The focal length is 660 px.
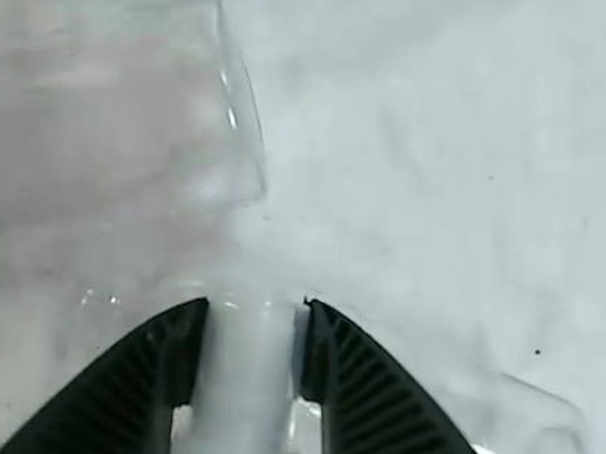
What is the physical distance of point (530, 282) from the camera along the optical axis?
6.37 inches

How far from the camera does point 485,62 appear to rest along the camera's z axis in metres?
0.155

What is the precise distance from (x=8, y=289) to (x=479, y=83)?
12.3cm

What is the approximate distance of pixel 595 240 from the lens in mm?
161

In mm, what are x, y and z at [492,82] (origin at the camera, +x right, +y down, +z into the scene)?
(44, -33, 156)

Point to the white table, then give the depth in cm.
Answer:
[524,168], 15.8 cm

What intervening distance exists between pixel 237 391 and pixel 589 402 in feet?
0.301

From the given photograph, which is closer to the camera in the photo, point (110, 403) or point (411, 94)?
point (110, 403)

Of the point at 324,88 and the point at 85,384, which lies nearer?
the point at 85,384

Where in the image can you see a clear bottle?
(28, 168)

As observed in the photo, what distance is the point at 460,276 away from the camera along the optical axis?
16.1 cm

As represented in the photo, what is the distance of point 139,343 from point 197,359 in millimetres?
16

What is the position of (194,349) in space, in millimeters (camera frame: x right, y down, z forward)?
(-21, 24, 129)

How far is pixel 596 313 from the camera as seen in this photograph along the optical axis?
0.163m

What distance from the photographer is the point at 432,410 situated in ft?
0.341

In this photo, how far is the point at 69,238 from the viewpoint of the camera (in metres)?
0.157

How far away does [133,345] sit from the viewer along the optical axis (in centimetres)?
11.8

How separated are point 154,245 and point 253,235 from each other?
0.024 meters
